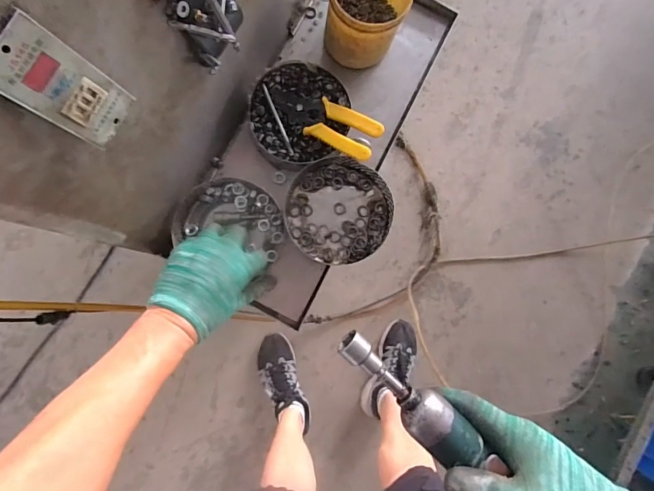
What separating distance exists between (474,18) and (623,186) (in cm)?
74.5

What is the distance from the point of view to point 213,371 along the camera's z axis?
1.216 meters

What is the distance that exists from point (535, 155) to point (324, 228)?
1.157 meters

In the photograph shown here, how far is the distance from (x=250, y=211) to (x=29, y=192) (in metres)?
0.254

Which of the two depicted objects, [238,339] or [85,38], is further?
[238,339]

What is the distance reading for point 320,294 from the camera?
3.989ft

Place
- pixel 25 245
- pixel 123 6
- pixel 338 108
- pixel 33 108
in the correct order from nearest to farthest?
pixel 33 108, pixel 123 6, pixel 338 108, pixel 25 245

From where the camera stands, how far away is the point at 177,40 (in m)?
0.367

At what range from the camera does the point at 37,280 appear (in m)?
1.150

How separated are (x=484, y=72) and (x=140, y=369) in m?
1.424

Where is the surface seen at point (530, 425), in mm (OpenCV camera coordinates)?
(161, 142, 339)

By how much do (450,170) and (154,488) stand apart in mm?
1302

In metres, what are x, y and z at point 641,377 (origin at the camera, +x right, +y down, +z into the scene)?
(0.974, 0.403, 1.319)

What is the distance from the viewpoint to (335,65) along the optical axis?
1.851ft

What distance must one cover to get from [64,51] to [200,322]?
0.946 feet

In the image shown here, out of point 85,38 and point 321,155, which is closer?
point 85,38

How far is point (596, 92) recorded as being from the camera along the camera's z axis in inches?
53.53

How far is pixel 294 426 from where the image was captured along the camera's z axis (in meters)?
1.049

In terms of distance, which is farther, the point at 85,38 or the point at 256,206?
the point at 256,206

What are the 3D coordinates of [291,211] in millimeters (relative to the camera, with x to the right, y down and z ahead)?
(-48, -48, 539)

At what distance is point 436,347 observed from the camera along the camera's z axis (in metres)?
1.320

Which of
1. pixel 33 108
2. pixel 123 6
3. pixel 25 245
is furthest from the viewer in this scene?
pixel 25 245

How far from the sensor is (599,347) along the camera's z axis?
1359 mm
